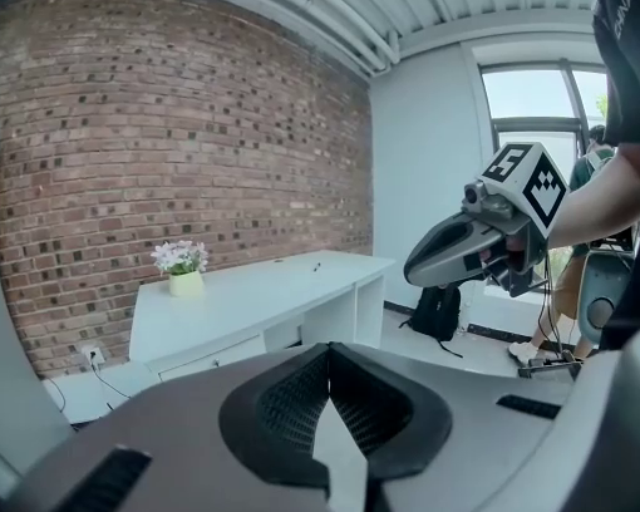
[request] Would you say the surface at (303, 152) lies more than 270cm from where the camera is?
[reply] No
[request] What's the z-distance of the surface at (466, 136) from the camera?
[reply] 121cm
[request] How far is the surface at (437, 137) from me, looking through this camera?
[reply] 138cm
